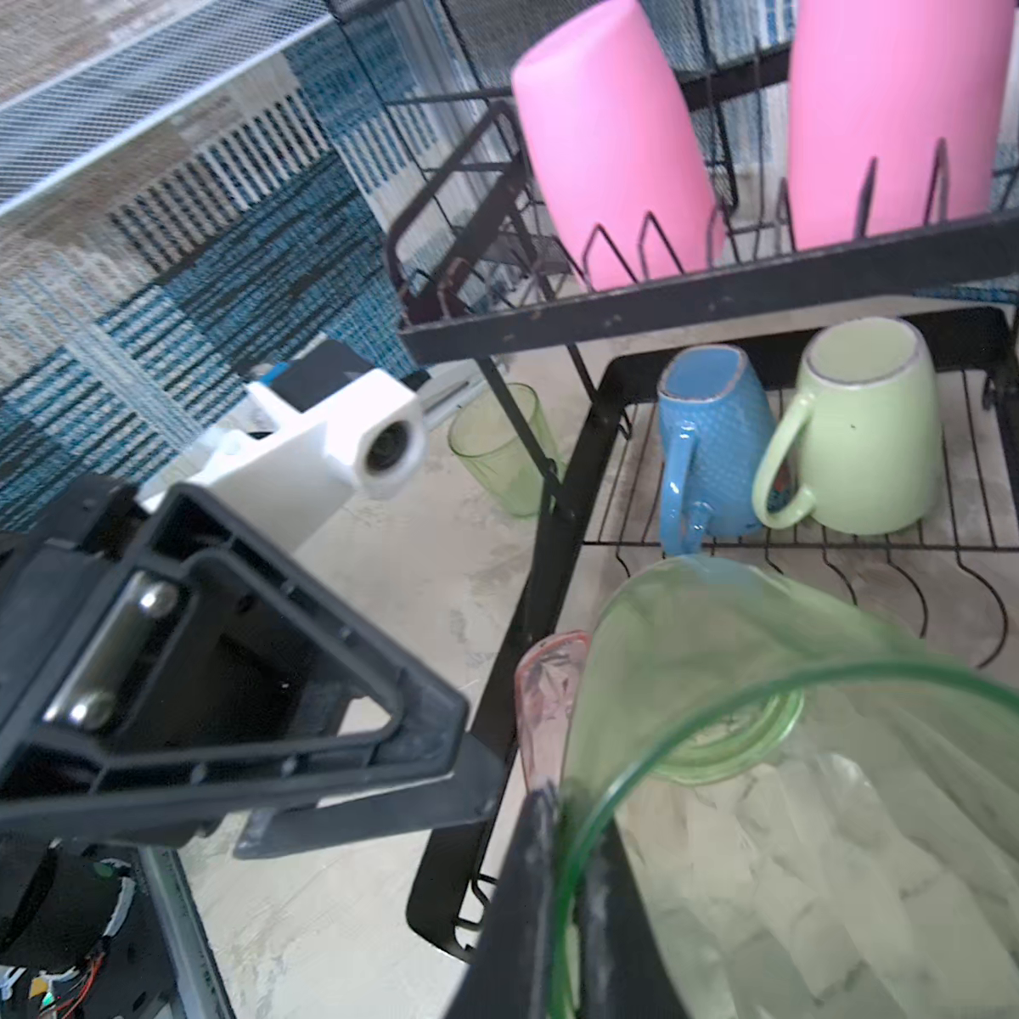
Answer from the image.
Would you mind estimating how wide the blue mug at (717, 422) is?
Around 6.3 centimeters, I'd say.
how long is the blue mug at (717, 422)
11.9 centimeters end to end.
Tell me the width of the pale-green mug at (864, 412) in the real world.
The pale-green mug at (864, 412): about 8.6 centimeters.
How much is the distance from the pale-green mug at (864, 412) to the blue mug at (717, 422)?
They're about 7.8 centimeters apart.
